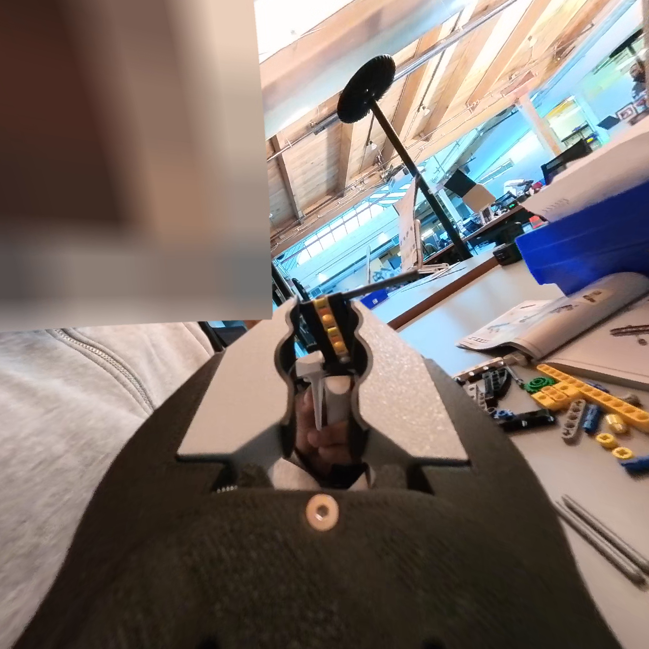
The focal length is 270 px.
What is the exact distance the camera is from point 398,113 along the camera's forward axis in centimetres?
456.2

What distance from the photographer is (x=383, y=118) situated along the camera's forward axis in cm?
164.7

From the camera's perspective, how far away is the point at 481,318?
479 mm

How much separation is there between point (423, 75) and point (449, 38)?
0.77 meters

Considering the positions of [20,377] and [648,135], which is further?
[648,135]

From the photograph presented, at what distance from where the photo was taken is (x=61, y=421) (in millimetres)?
147

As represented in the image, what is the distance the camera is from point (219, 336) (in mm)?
849

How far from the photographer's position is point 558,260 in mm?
326

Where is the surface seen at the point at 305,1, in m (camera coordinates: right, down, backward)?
(-0.139, -2.310, -1.948)

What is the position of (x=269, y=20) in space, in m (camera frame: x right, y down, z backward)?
(-0.384, -2.139, -1.916)

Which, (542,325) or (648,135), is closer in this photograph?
(648,135)

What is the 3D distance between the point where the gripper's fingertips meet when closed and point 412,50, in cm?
483.0

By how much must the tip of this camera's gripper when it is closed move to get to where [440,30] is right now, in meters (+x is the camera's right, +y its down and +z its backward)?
(1.398, -3.511, -3.117)

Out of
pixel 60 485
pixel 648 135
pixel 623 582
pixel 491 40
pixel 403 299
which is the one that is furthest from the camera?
pixel 491 40

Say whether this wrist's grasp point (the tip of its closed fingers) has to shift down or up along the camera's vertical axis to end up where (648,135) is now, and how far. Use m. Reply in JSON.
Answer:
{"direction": "up", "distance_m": 0.119}

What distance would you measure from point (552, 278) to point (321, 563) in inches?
17.22

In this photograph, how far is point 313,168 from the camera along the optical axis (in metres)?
4.86

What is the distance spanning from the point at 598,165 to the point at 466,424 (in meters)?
0.30

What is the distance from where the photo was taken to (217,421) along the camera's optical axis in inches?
2.79

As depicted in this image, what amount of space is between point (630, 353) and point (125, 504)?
0.995ft

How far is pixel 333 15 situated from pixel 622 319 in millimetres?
3100

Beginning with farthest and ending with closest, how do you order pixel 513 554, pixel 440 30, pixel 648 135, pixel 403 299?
1. pixel 440 30
2. pixel 403 299
3. pixel 648 135
4. pixel 513 554

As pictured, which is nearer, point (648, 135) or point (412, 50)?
point (648, 135)

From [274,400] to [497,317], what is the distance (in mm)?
472

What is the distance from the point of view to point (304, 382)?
29.4cm

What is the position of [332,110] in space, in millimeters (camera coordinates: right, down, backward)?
(111, -2865, -3648)

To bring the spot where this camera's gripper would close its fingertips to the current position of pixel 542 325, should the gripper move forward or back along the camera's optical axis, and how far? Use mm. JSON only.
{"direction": "forward", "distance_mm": 121}
